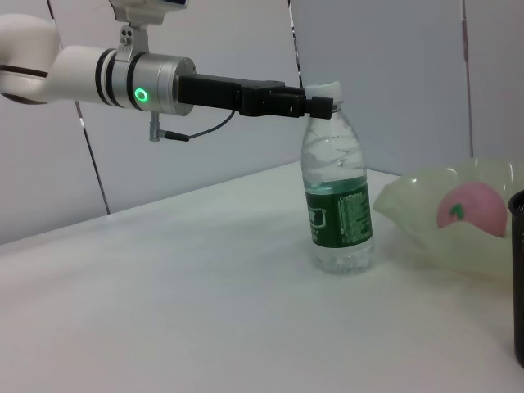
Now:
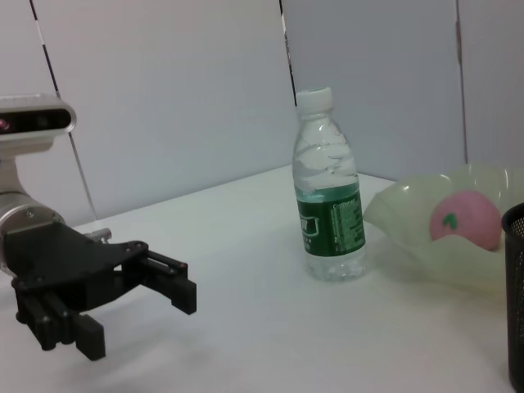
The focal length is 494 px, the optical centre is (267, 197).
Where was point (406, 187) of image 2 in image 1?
[414, 180]
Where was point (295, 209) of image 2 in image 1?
[302, 202]
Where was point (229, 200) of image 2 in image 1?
[239, 194]
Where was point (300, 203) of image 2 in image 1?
[309, 195]
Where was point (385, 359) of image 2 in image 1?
[395, 339]
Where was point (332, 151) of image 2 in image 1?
[344, 143]
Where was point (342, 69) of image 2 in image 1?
[350, 66]
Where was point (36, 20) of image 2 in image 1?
[53, 19]
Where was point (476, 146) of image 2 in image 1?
[481, 140]
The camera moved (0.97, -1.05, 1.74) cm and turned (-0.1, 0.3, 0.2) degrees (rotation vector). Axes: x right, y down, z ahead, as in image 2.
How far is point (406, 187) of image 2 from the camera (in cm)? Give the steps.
In image 1: (414, 180)
Lens distortion: small
Without the rotation = (414, 180) rotated by (0.1, -0.3, -0.2) degrees = (411, 179)
Shift in y = 179 - 187 = -8 px, too small to triangulate
Depth ≈ 54.1 cm
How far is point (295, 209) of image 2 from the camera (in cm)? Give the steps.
In image 1: (302, 202)
Lens distortion: small
Without the rotation = (302, 202) rotated by (0.1, -0.3, -0.2) degrees = (299, 201)
Shift in y = 201 - 209 = -8 px, too small to triangulate
Depth ≈ 70.5 cm
